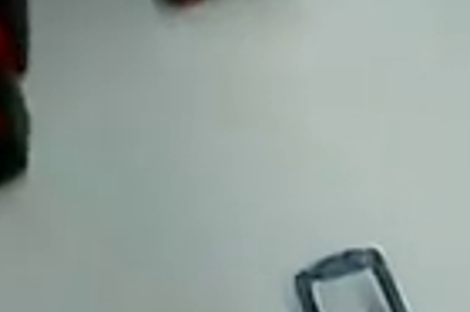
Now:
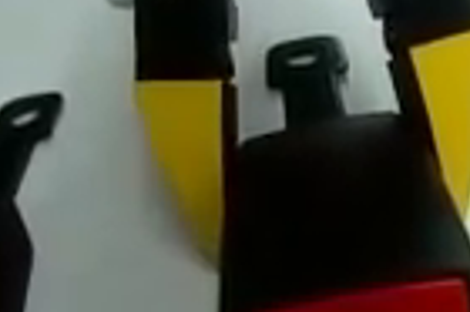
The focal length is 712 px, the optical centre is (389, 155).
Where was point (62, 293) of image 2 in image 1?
[55, 10]
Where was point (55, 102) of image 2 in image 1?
out of view
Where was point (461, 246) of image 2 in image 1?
out of view
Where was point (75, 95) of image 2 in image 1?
out of view
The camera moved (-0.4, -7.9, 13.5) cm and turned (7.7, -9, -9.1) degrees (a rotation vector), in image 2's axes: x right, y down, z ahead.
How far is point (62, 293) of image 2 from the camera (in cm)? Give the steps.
Same point in image 1: (55, 10)
Lens distortion: too large to triangulate
Depth by eye ≈ 17.2 cm
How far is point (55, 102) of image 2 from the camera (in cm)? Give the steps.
Same point in image 1: out of view, so can't triangulate
Depth by eye ≈ 24.4 cm
